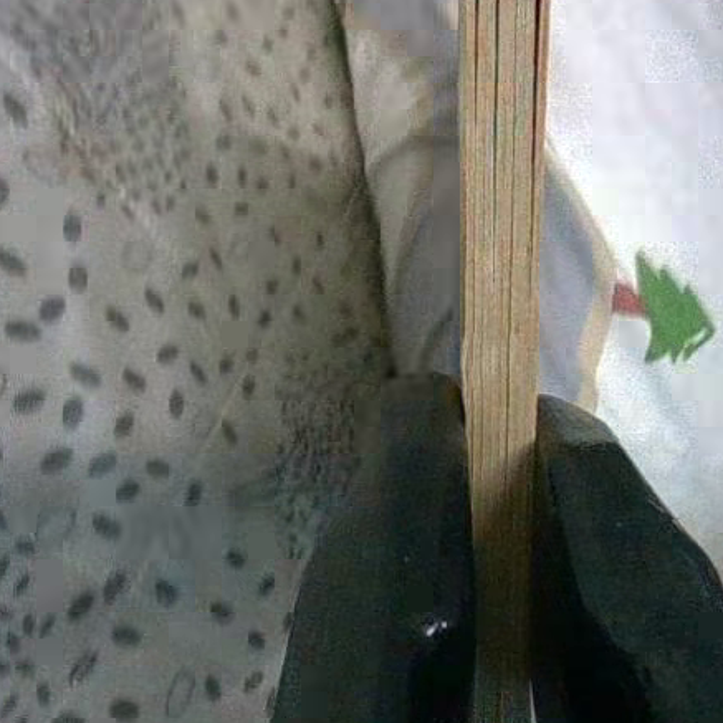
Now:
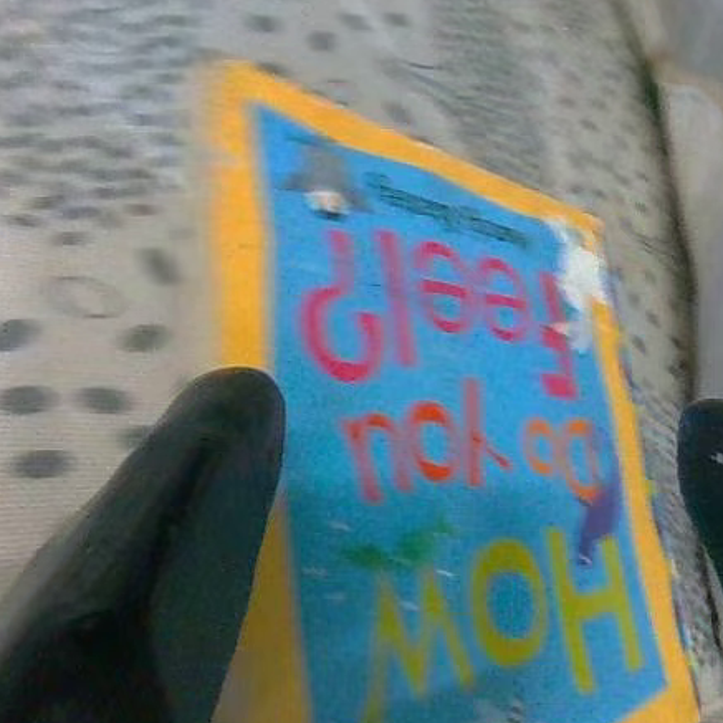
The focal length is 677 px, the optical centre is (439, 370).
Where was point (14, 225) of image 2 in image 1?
out of view
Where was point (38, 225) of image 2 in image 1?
out of view
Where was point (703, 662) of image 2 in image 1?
hidden
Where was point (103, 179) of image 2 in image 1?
out of view
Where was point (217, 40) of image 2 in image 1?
out of view
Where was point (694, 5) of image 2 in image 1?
out of view
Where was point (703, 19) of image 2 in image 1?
out of view
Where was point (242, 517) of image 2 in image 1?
on the gripper
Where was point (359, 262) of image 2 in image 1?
out of view
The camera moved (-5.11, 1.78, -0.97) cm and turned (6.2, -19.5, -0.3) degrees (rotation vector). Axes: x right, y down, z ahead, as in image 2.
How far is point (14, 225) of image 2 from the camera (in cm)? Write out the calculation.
Same point in image 1: out of view, so can't triangulate
Estimated depth ~ 12.2 cm
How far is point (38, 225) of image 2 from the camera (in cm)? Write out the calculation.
Same point in image 1: out of view, so can't triangulate
Estimated depth ~ 12.5 cm
